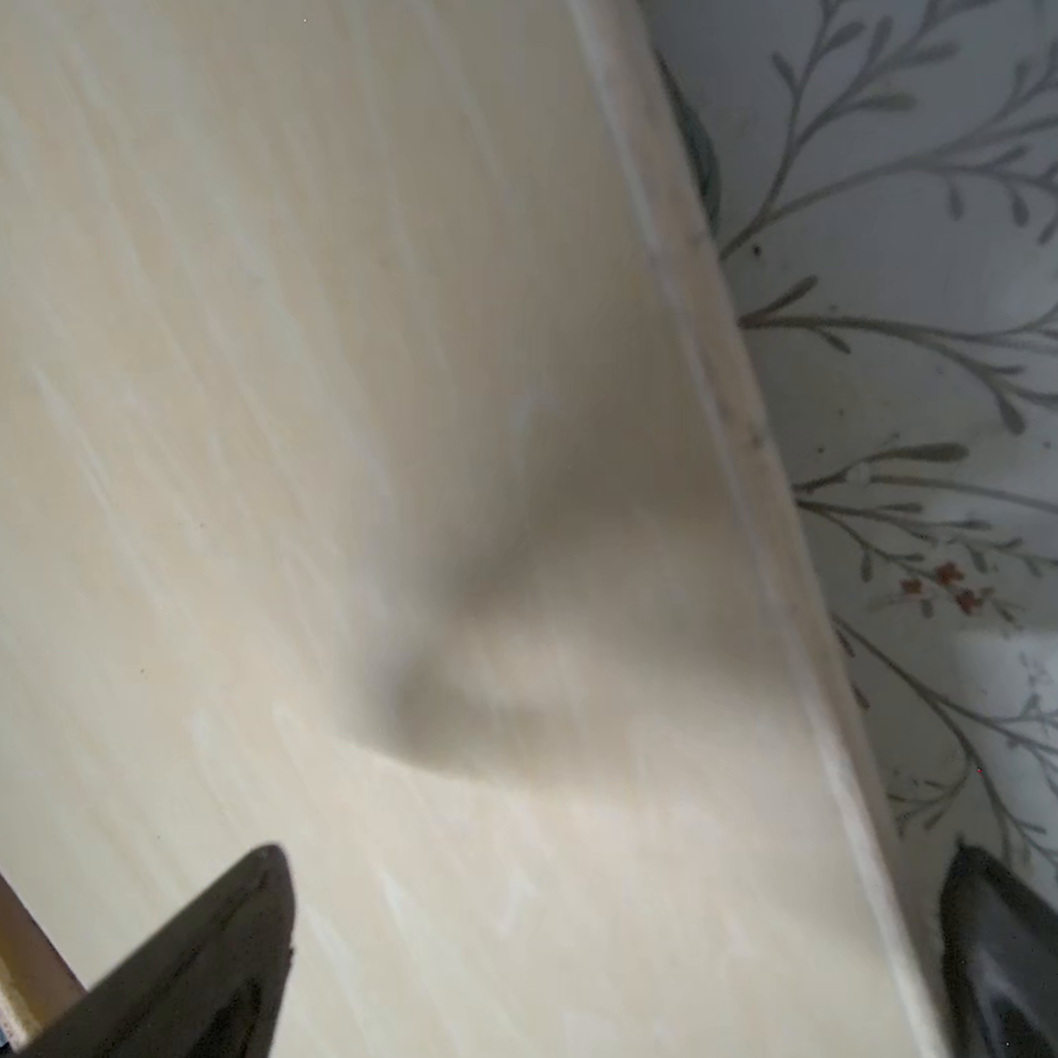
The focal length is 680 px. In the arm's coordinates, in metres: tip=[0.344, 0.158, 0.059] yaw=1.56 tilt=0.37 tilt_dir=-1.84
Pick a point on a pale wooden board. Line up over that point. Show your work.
Pale wooden board: at (229, 429)
Going straight down, the gripper lands at: (628, 890)
Offset right in the image ≈ -0.057 m
Offset up in the image ≈ 0.057 m
Image right, in the arm's axes = (cos(yaw), sin(yaw)) = (cos(1.56), sin(1.56)) = (0.011, 1.000)
Image up, in the arm's axes = (-sin(yaw), cos(yaw)) = (-1.000, 0.011)
Move = offset right × image right + offset up × image up = -0.057 × (0.011, 1.000) + 0.057 × (-1.000, 0.011) = (-0.058, -0.056) m
Goal = tip + move = (0.344, 0.158) + (-0.058, -0.056) = (0.286, 0.102) m
Distance to move = √((-0.058)² + (-0.056)²) = 0.081 m
Lined up to begin with (within 0.02 m)? 0.081 ≥ 0.02, so no
